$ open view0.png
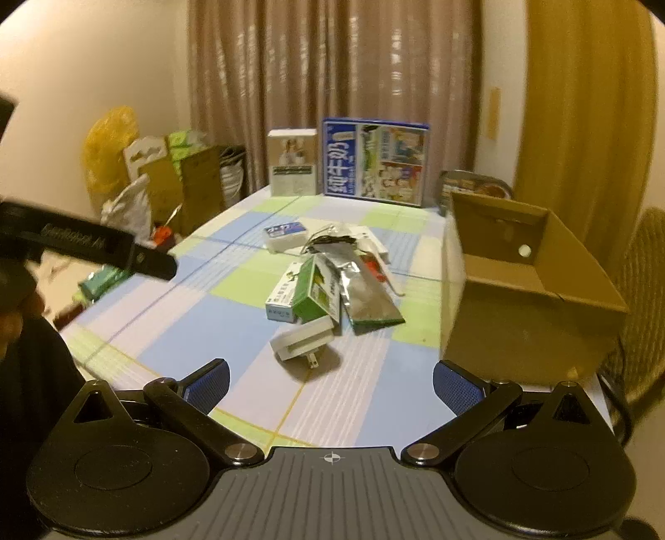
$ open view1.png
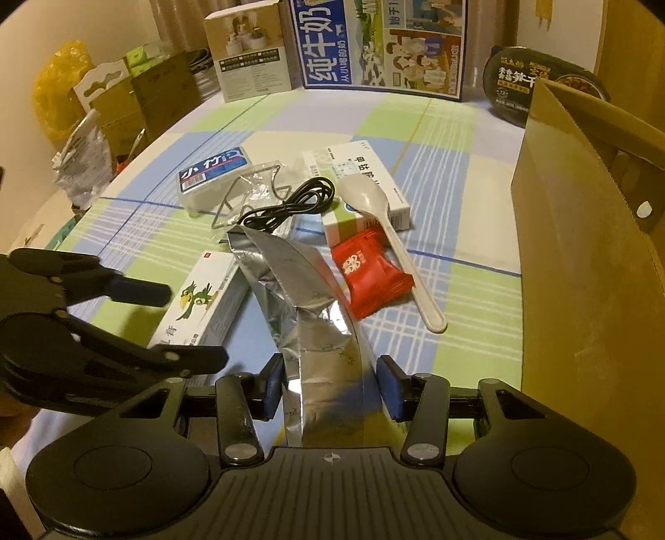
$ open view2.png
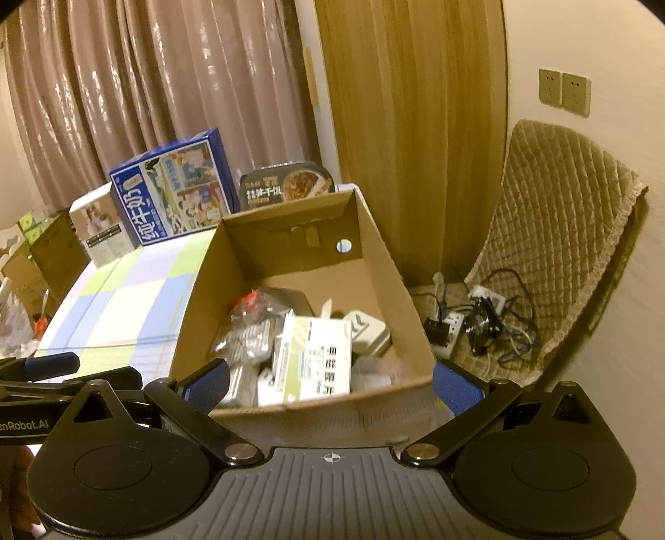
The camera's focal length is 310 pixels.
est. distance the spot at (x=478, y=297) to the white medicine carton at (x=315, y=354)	57.7 centimetres
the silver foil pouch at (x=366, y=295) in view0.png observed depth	41.4 centimetres
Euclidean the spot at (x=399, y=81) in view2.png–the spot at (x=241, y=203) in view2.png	47.7 centimetres
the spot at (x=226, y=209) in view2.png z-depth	67.9 centimetres
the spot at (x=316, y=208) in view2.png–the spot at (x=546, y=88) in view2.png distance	63.0 centimetres
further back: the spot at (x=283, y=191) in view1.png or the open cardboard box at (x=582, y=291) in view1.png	the spot at (x=283, y=191) in view1.png
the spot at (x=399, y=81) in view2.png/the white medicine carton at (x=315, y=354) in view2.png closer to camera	the white medicine carton at (x=315, y=354) in view2.png
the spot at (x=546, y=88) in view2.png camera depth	48.3 centimetres
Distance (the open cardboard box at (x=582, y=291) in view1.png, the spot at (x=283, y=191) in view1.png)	23.8 centimetres
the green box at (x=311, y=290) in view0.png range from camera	37.7 centimetres
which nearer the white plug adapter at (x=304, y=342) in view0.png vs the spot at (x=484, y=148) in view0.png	the white plug adapter at (x=304, y=342) in view0.png
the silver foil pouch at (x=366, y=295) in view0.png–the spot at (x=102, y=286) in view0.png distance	80.0 centimetres
